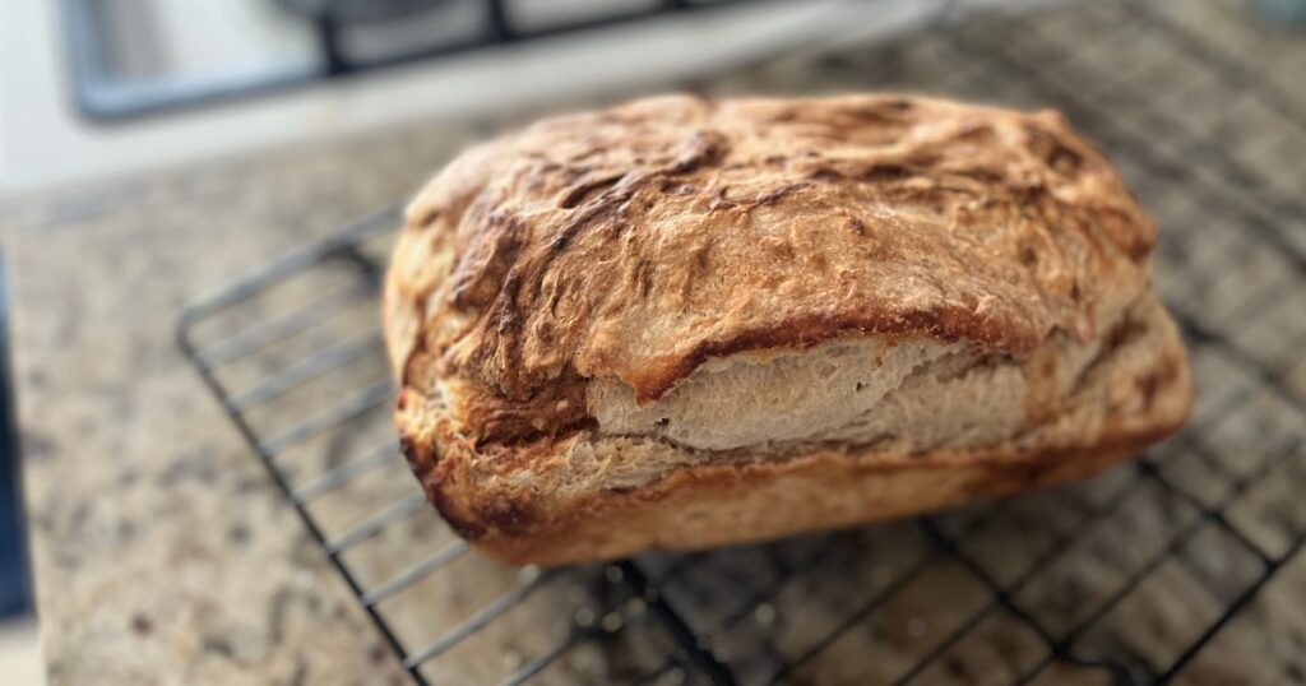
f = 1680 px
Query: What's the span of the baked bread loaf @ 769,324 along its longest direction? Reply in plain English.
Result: Measured end to end, the baked bread loaf @ 769,324 is approximately 20.5 cm.
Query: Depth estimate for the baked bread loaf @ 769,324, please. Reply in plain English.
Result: The distance from the camera to the baked bread loaf @ 769,324 comes out to 42.7 cm.
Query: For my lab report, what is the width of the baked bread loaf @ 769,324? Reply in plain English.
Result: The real width of the baked bread loaf @ 769,324 is roughly 11.7 cm.
